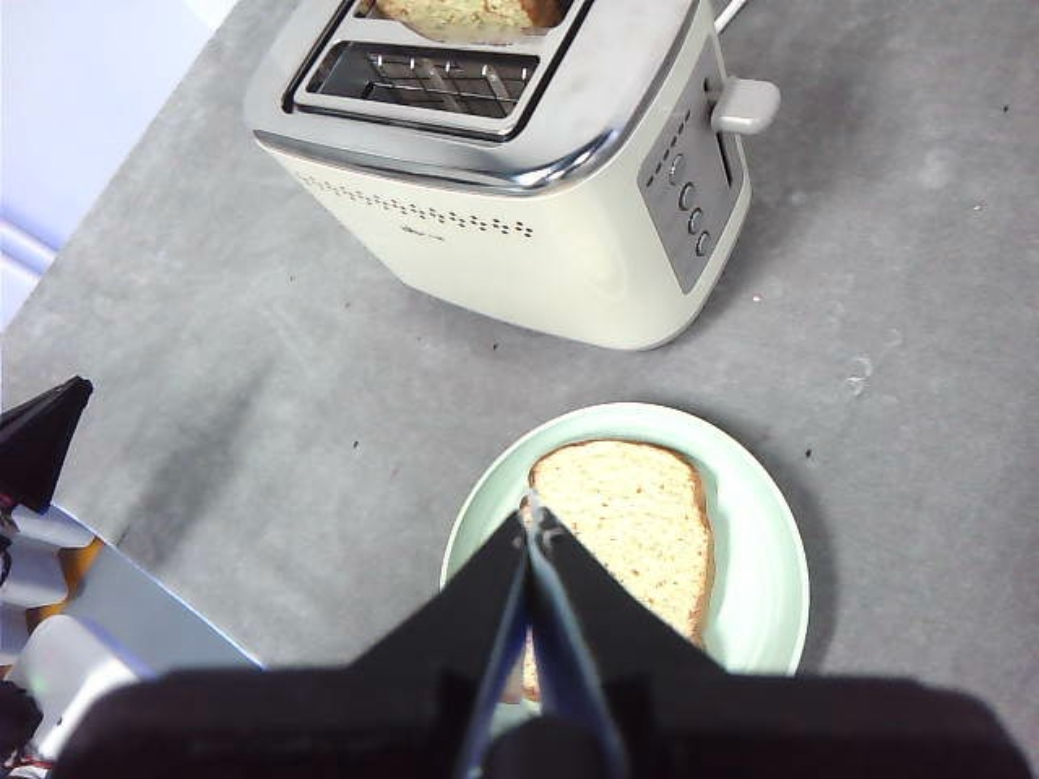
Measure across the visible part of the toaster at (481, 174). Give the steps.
Real size ≈ 26.0 cm
Opposite edges: (291, 174), (745, 174)
Size in pixels = 745 − 291 = 454 px
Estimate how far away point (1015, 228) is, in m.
0.40
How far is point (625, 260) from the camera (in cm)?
36.0
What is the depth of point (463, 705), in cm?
6.7
